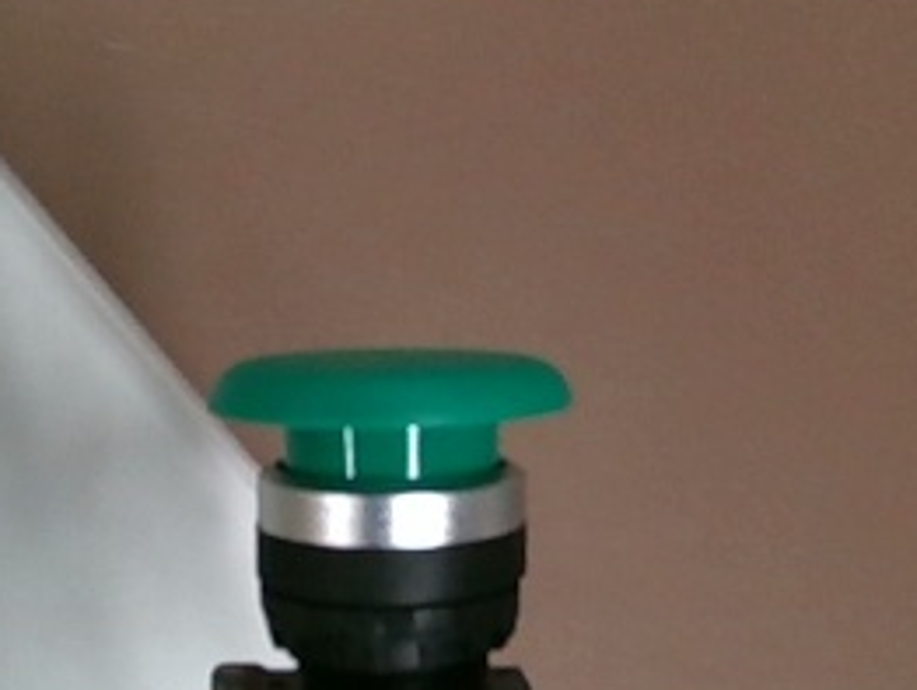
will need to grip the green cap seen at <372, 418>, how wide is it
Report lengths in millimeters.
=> Roughly 14 mm
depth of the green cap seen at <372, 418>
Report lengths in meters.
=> Roughly 0.138 m
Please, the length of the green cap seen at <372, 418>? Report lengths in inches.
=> Roughly 1.2 in
